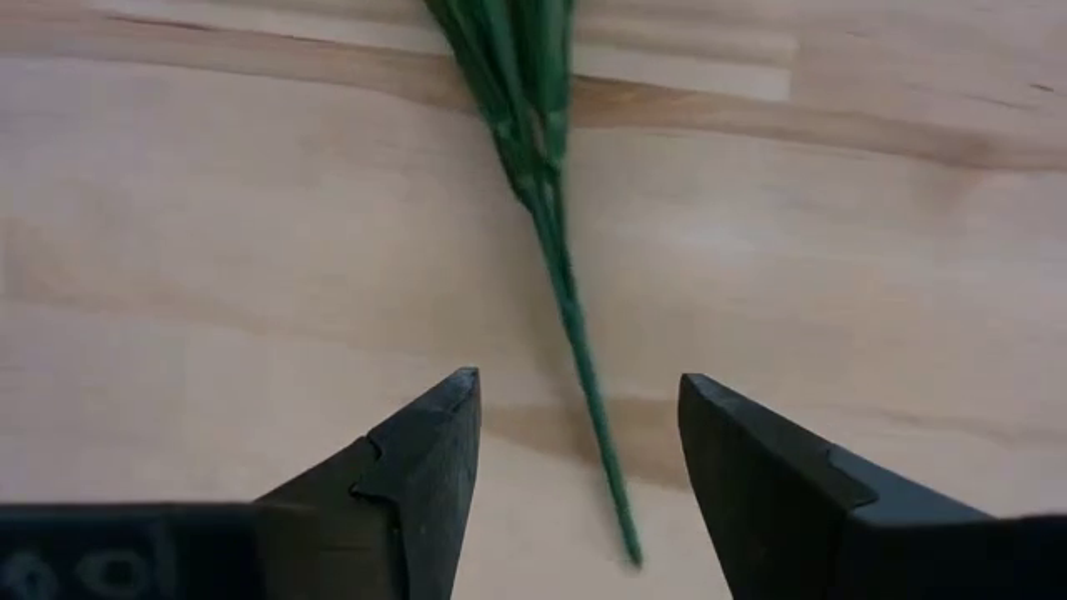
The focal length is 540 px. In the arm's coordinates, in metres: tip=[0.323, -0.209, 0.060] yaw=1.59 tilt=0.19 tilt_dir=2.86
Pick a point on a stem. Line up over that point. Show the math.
Stem: at (576, 344)
Going straight down, the gripper lands at: (560, 335)
Error right in the image ~ 0.005 m
Error up in the image ~ -0.002 m
Image right, in the arm's axes = (cos(yaw), sin(yaw)) = (cos(1.59), sin(1.59)) = (-0.019, 1.000)
Image up, in the arm's axes = (-sin(yaw), cos(yaw)) = (-1.000, -0.019)
Move = error right * image right + error up * image up = 0.005 * (-0.019, 1.000) + (-0.002) * (-1.000, -0.019) = (0.002, 0.005) m
Target = tip + move = (0.323, -0.209) + (0.002, 0.005) = (0.325, -0.204) m
Length of the move = sqrt(0.002**2 + 0.005**2) = 0.005 m
Lined up to begin with (within 0.02 m)? 0.005 < 0.02, so yes
